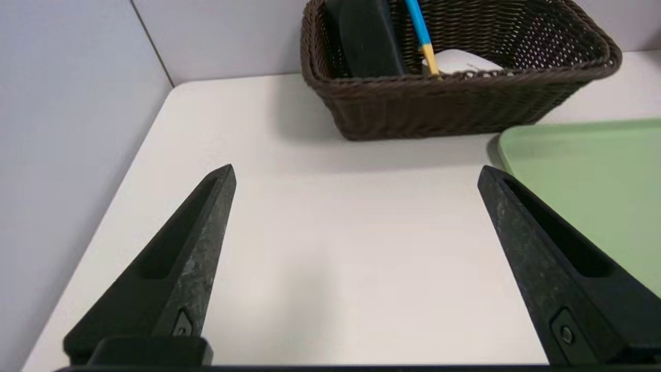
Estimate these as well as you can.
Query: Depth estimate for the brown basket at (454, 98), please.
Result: 32.3 cm.
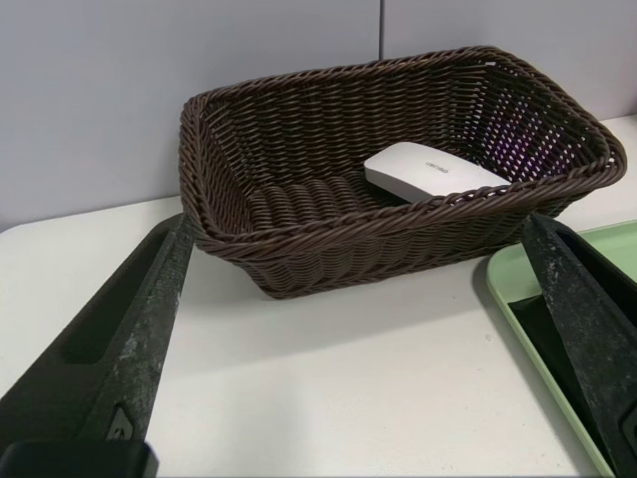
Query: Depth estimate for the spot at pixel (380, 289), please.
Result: 35.1 cm.
